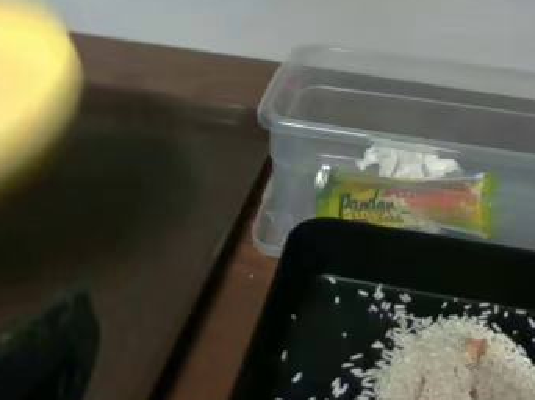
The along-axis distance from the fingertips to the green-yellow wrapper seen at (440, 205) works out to 23.7 cm.
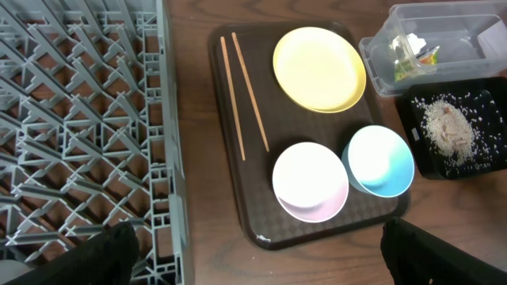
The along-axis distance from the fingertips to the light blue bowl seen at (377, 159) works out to 32.8 cm.
